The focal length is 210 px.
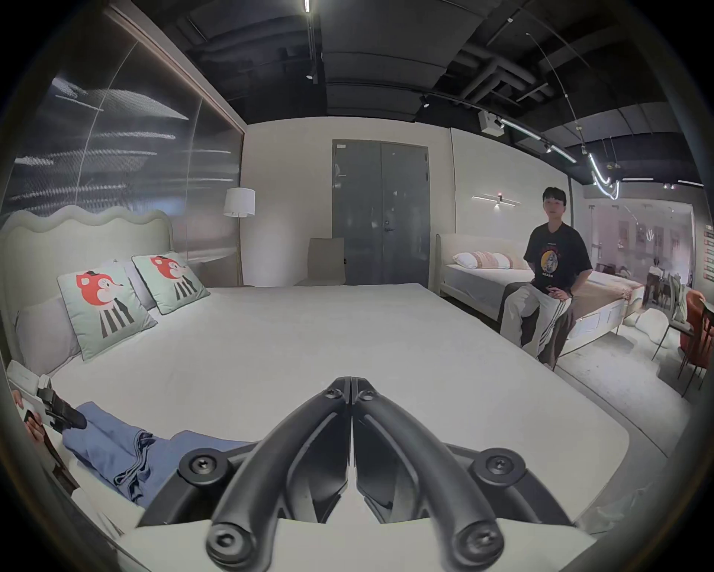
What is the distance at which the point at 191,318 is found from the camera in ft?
2.514

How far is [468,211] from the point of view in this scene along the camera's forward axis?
293.2cm

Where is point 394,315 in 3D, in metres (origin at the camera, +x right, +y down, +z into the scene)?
(0.156, 0.116, 0.862)

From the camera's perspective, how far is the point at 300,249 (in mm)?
2879

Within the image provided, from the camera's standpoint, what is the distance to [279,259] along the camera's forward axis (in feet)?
9.429

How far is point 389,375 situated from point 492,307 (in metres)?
1.771

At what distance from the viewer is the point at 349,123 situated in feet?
8.293

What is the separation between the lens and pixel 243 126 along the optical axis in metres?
2.269

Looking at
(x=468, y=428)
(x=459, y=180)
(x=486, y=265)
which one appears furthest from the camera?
(x=459, y=180)

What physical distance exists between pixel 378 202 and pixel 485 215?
1.815 metres

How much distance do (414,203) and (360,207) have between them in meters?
0.795

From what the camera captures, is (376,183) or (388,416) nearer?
(388,416)

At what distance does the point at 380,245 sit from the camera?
2972mm

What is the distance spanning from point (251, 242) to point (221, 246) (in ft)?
1.916

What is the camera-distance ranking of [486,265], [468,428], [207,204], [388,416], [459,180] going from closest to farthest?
1. [388,416]
2. [468,428]
3. [207,204]
4. [486,265]
5. [459,180]

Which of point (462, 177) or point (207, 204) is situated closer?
point (207, 204)

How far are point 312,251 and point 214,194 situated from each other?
1.442m

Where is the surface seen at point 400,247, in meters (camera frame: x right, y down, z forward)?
(0.636, -0.577, 3.002)

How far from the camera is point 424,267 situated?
10.165 feet

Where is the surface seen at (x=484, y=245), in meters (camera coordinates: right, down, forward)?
(1.958, -0.644, 2.838)

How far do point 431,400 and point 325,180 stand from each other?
9.705 ft

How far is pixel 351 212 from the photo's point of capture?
2838 mm

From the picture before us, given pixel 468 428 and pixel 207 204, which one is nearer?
pixel 468 428
